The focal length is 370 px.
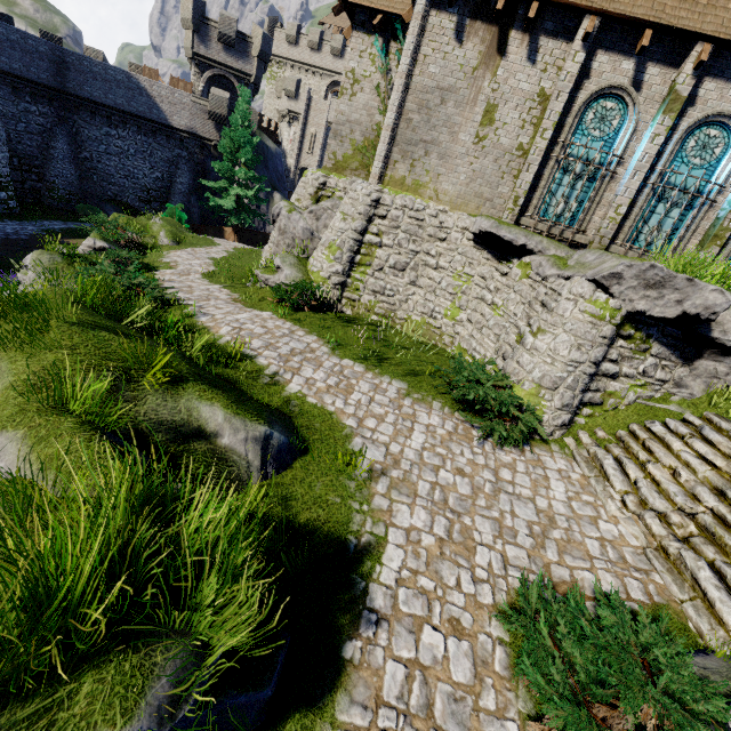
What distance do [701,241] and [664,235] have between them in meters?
1.01

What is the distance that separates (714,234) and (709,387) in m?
5.50

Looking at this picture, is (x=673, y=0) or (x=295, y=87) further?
(x=295, y=87)

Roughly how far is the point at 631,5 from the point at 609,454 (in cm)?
1202

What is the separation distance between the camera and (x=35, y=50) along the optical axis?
79.5 feet

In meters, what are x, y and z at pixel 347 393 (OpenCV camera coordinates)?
(-0.39, 0.61, 8.02)

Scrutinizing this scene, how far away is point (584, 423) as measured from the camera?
349 inches

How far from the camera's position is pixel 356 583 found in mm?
4473

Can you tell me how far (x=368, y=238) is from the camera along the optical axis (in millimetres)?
13070

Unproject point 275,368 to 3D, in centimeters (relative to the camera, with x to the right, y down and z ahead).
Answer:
(-196, 6, 801)

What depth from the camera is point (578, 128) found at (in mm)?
11352

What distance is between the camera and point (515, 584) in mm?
5027

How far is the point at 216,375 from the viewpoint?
268 inches

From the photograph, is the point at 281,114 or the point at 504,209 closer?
the point at 504,209

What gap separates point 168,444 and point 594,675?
17.7 ft

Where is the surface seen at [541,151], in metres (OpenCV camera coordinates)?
(5.48, -6.65, 11.34)

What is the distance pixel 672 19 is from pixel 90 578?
16.2 meters

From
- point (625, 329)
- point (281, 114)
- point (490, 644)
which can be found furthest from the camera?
point (281, 114)

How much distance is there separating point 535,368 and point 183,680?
822 centimetres

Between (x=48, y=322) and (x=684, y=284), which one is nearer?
(x=48, y=322)

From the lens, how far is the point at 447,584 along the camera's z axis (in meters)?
4.78

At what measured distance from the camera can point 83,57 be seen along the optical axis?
25.6 meters

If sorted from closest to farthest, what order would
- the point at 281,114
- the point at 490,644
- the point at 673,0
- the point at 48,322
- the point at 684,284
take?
1. the point at 490,644
2. the point at 48,322
3. the point at 684,284
4. the point at 673,0
5. the point at 281,114
